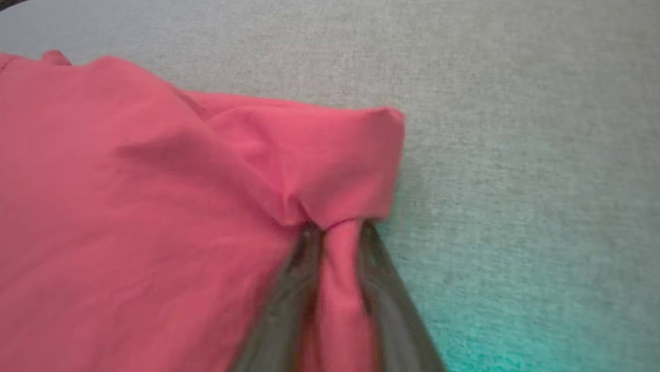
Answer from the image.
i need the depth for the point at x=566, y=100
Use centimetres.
About 11.4 cm.

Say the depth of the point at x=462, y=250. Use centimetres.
About 9.2 cm.

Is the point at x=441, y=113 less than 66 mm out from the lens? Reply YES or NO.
NO.

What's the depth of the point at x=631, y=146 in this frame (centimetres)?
About 10.0 cm.

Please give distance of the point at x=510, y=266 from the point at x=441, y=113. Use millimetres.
About 64 mm.

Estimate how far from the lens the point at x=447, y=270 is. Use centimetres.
About 9.0 cm.

